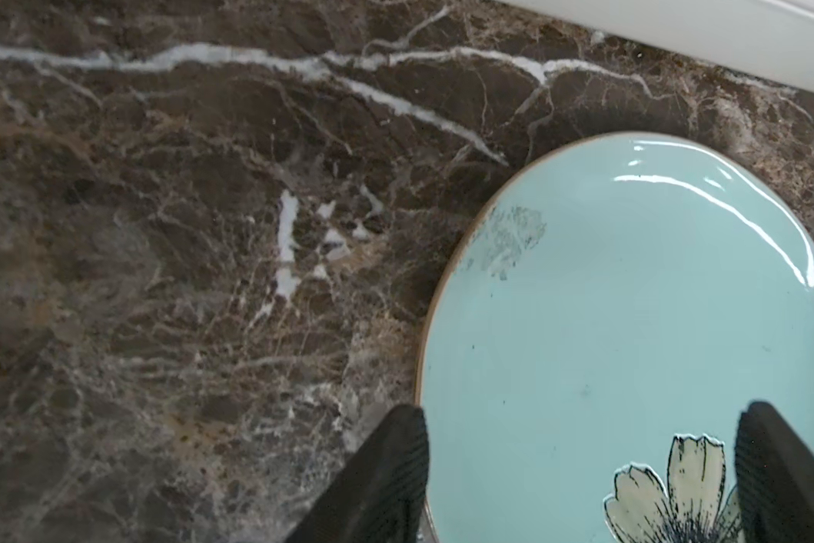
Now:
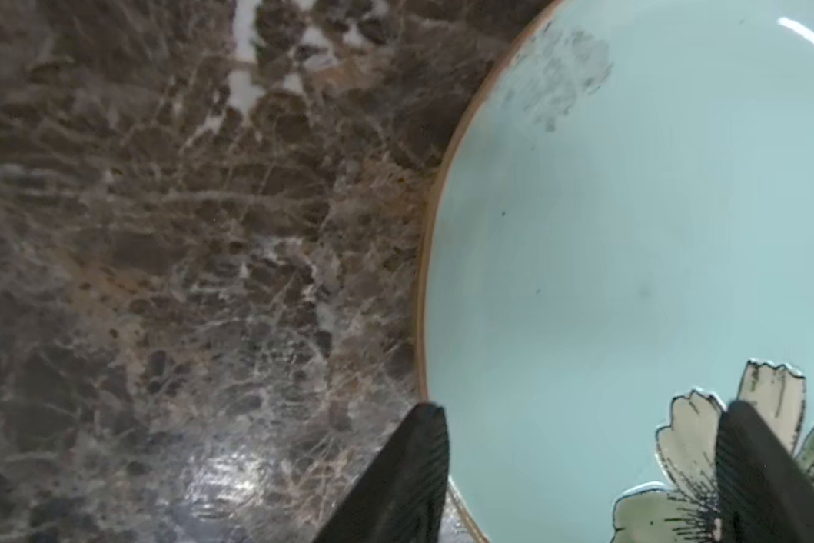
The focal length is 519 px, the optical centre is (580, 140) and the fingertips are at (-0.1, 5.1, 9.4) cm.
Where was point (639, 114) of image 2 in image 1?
[570, 257]
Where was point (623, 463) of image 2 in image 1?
[579, 531]
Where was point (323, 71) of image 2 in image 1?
[340, 259]
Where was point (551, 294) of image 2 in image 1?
[512, 402]
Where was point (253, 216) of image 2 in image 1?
[296, 371]
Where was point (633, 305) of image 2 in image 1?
[576, 404]
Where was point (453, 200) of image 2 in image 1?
[435, 342]
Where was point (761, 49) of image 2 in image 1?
[659, 196]
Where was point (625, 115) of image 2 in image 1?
[558, 262]
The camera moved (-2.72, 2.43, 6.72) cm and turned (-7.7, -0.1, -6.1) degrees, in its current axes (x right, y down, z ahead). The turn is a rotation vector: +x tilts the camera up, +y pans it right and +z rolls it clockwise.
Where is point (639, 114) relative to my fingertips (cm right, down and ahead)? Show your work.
In image 1: (570, 257)
Lens distortion: small
Corrected for the turn = (570, 257) rotated by (7.7, 0.1, 6.1) degrees = (563, 184)
Shift in x = 563 − 639 = -76 px
Pixels from centre = 563 − 580 = -17 px
Depth = (focal length × move right − pixels from centre × move ahead) / shift = (519 × (-2.72) − (-17) × 6.72) / (-76) = (-1411.68 − (-114.24)) / (-76) = -1297.44 / (-76) = 17.1 cm
Right of the camera = (x − centre x) × depth / focal length = (639 − 580) × 17.1 / 519 = 1.9 cm
Down from the camera = (y − centre y) × depth / focal length = (114 − 140) × 17.1 / 519 = -0.9 cm
From the fingertips = (right, down, depth) − fingertips = (1.9, -0.9, 17.1) − (-0.1, 5.1, 9.4) = (2.0, -6.0, 7.7) cm
Between the fingers? no
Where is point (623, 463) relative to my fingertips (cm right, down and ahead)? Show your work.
In image 1: (579, 531)
Lens distortion: small
Corrected for the turn = (579, 531) rotated by (7.7, 0.1, 6.1) degrees = (545, 429)
Shift in x = 545 − 623 = -78 px
Pixels from centre = 545 − 580 = -35 px
Depth = (focal length × move right − pixels from centre × move ahead) / shift = (519 × (-2.72) − (-35) × 6.72) / (-78) = (-1411.68 − (-235.2)) / (-78) = -1176.48 / (-78) = 15.1 cm
Right of the camera ≈ 1.3 cm
Down from the camera ≈ 8.8 cm
From the fingertips = (right, down, depth) − fingertips = (1.3, 8.8, 15.1) − (-0.1, 5.1, 9.4) = (1.4, 3.7, 5.7) cm
Between the fingers? no
